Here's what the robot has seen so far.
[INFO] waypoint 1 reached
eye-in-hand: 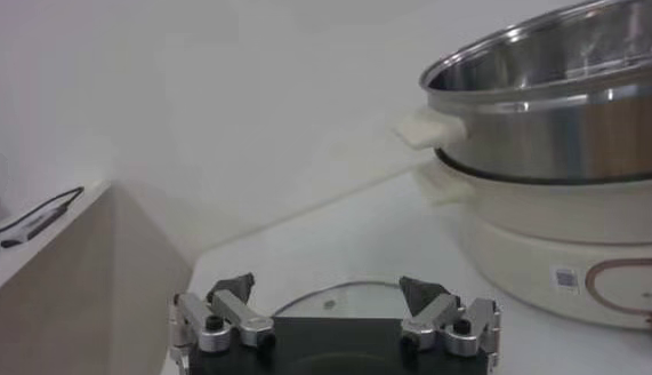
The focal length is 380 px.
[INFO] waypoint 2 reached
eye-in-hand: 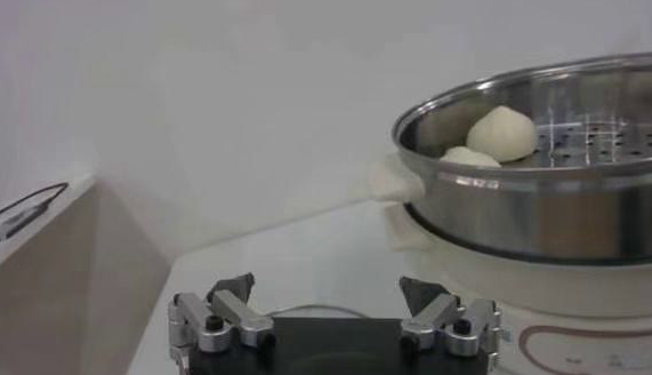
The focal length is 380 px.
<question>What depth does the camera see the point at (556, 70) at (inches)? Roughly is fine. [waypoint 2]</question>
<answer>Maybe 17 in.</answer>
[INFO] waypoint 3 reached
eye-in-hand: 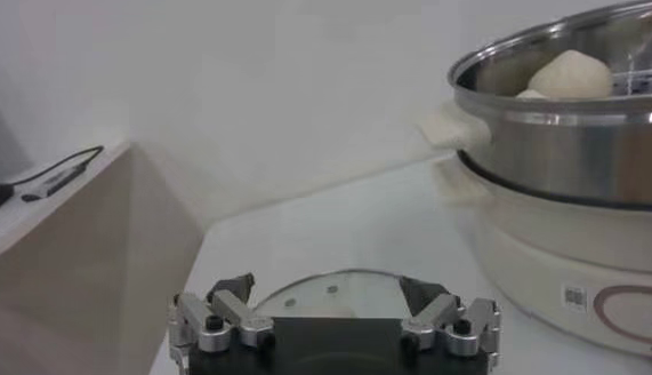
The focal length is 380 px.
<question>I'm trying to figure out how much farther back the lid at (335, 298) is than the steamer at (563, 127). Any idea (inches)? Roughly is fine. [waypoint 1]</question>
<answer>Roughly 8 in.</answer>
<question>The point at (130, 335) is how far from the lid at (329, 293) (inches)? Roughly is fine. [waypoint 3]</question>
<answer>They're about 26 in apart.</answer>
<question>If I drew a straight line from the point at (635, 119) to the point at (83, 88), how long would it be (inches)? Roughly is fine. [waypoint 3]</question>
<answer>roughly 29 in</answer>
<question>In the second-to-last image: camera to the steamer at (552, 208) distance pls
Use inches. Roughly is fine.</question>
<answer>It's roughly 10 in from the lens.</answer>
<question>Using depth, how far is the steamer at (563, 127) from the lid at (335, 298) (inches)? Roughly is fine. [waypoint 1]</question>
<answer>They're about 12 in apart.</answer>
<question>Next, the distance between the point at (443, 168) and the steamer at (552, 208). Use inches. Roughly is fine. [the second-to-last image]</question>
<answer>I get 3 in.</answer>
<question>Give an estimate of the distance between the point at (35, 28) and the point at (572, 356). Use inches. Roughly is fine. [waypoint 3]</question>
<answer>Around 32 in.</answer>
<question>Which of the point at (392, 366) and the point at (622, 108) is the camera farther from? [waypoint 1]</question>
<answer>The point at (622, 108) is farther.</answer>
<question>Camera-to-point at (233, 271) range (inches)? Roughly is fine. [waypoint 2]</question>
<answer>It's 25 in away.</answer>
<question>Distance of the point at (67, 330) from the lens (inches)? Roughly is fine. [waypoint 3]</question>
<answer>Around 34 in.</answer>
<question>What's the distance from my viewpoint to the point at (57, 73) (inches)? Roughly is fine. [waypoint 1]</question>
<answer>Depth: 23 in.</answer>
